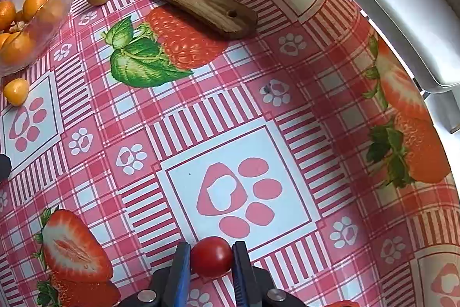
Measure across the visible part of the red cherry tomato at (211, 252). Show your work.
True size ~ 2.2 cm
Endpoints: (211, 236), (211, 279)
Size in the image = 279 - 236 = 43 px
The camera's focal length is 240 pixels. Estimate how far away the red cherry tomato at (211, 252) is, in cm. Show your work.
Depth = focal length * true size / size in the image = 240 * 2.2 / 43 = 12.3 cm
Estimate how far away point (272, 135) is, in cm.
13.8
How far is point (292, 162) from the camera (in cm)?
13.5
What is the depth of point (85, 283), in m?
0.14
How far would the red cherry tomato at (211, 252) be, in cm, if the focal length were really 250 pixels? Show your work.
Depth = focal length * true size / size in the image = 250 * 2.2 / 43 = 12.8 cm
